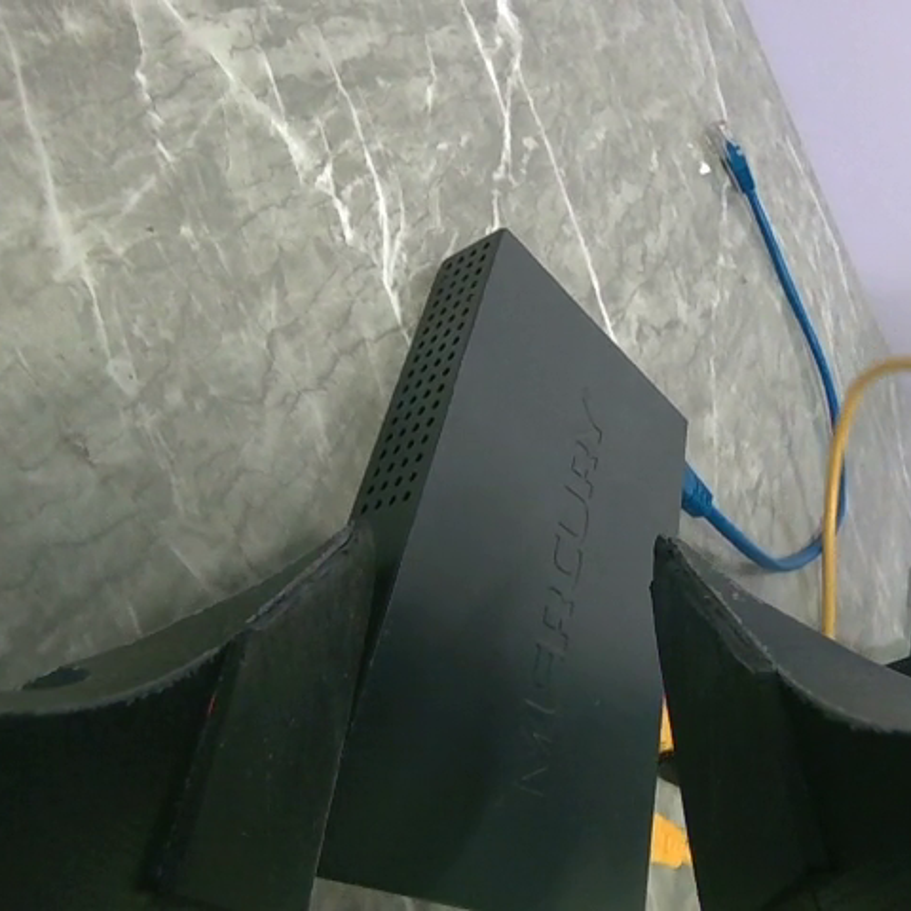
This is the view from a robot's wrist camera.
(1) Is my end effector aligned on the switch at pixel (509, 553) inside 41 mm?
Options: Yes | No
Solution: Yes
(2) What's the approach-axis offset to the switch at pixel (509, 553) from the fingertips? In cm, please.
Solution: 1.3 cm.
